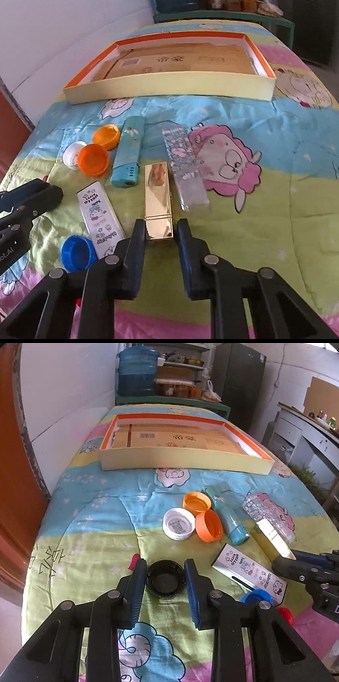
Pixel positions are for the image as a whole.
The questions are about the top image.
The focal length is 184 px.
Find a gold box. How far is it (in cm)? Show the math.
Pixel: (157, 195)
Endpoints: (144, 202), (170, 200)
Size in pixels = √((170 - 144)² + (202 - 200)²) = 26 px
Physical size ≈ 1.8 cm
Depth = focal length · physical size / size in pixels = 184 · 1.8 / 26 = 12.7 cm
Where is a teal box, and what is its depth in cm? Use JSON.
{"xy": [128, 153], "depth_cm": 16.4}
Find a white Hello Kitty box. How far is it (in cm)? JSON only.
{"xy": [100, 215], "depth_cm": 13.5}
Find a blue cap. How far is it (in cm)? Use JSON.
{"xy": [78, 252], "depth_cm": 12.7}
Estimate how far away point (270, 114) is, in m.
0.17
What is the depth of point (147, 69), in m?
0.27
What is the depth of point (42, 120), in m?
0.26
